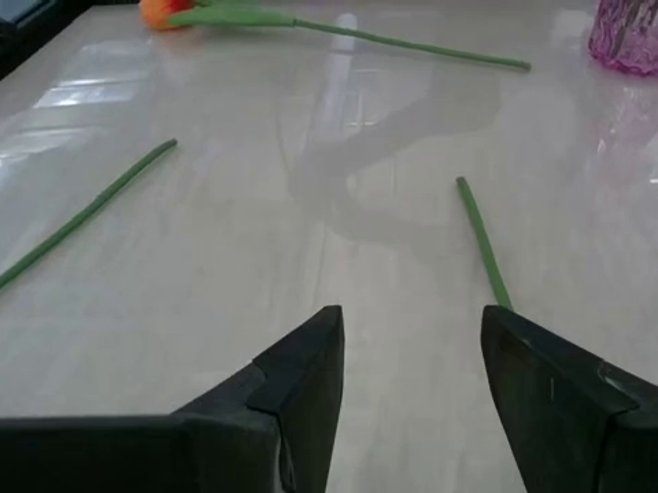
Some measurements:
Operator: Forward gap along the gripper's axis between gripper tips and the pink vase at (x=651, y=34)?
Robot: Around 18.5 cm forward.
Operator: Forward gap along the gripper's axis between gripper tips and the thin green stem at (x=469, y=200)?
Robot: Around 11.0 cm forward.
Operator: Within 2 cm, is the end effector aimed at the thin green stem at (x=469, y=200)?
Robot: No.
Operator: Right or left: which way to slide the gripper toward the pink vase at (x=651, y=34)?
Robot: Right for the pink vase at (x=651, y=34).
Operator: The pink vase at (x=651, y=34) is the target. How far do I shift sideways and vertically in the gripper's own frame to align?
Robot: Shift 15.1 cm right and 8.6 cm up.
